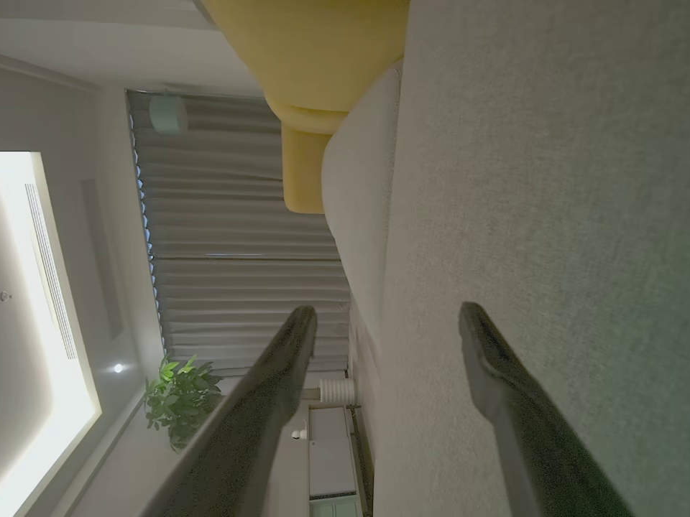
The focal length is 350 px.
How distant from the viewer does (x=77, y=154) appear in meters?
3.276

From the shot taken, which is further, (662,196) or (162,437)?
(162,437)

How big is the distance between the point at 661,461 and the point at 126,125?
4.191 meters

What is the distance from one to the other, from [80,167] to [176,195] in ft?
2.530

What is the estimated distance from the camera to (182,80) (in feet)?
9.499

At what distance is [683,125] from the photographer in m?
0.087

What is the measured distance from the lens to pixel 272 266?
3977 millimetres

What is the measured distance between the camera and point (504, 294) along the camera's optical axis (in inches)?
6.32

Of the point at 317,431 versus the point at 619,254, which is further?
the point at 317,431

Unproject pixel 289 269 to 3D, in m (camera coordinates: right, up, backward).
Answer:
(-0.608, -0.129, -3.998)

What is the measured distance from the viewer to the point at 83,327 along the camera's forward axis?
3245 millimetres

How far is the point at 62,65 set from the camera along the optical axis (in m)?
2.572

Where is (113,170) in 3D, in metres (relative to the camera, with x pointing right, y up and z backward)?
(-2.171, 0.821, -3.594)

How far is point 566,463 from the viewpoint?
0.052 metres

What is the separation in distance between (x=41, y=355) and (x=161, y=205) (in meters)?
1.640

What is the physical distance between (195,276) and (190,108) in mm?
1648

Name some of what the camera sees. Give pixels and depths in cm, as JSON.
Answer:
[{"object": "green plant", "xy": [182, 398], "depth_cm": 328.5}]

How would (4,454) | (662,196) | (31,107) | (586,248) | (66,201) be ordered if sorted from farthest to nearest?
(66,201)
(31,107)
(4,454)
(586,248)
(662,196)
